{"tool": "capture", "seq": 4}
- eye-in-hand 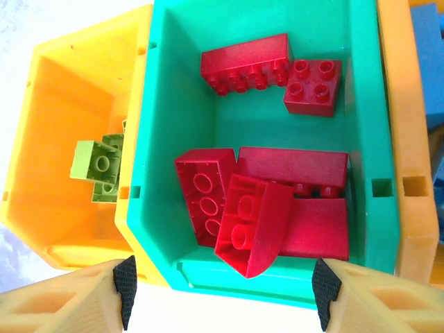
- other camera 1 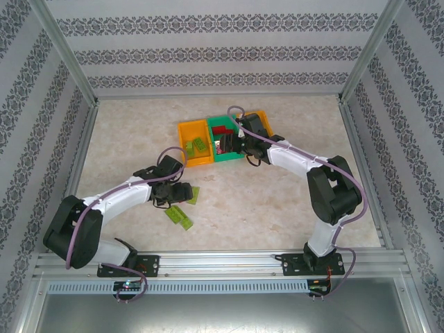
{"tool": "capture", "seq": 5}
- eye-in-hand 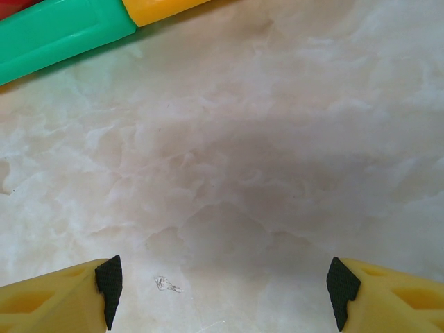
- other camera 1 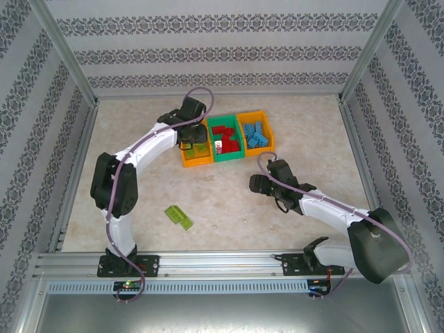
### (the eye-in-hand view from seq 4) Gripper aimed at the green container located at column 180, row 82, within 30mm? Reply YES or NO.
NO

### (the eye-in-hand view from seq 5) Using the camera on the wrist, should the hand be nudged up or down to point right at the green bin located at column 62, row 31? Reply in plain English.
Per the wrist feed, pointing the jaws at the green bin located at column 62, row 31 needs a move up.

